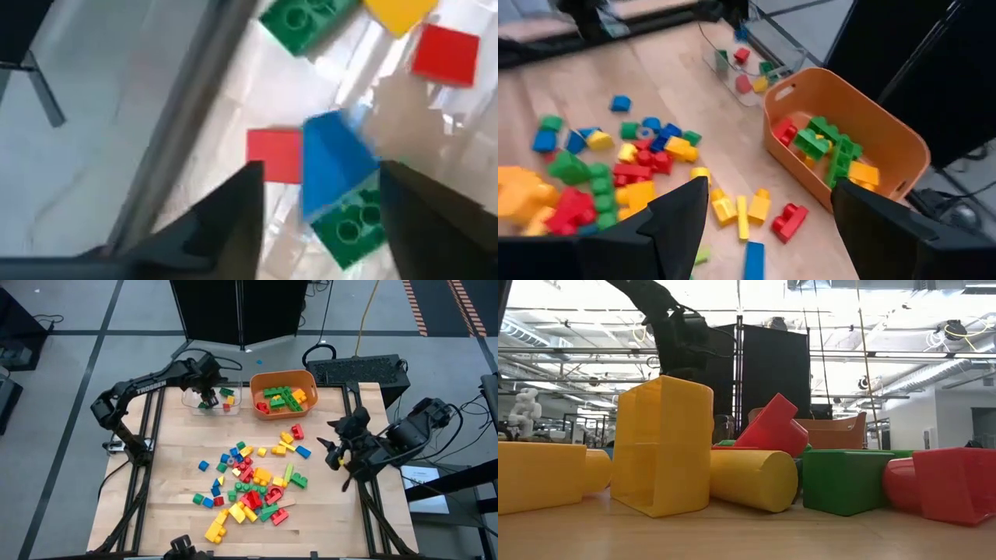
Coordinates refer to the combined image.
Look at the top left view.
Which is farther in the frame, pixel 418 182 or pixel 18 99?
pixel 18 99

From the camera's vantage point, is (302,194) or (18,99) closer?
(302,194)

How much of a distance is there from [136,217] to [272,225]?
9.2 cm

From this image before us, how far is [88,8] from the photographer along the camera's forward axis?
1.306 meters

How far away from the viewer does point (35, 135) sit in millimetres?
1430

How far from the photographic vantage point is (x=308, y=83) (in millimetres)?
232

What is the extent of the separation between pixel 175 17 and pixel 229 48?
36 millimetres

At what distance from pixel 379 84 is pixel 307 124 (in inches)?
2.04

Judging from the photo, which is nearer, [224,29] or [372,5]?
[372,5]

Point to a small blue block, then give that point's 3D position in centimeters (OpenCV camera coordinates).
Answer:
(329,163), at (4.3, 1.3, 20.5)

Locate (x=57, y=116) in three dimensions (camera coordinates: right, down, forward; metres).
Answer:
(-0.649, -0.084, 1.388)

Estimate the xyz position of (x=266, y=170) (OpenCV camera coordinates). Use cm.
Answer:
(1.1, 1.7, 22.4)

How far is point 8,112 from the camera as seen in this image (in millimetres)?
1459

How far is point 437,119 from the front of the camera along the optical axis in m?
0.210

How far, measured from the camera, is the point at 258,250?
0.094 metres

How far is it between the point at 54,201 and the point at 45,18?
2.058 ft

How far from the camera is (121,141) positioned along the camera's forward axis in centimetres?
25.3

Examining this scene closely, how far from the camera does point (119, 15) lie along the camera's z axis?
49.91 inches
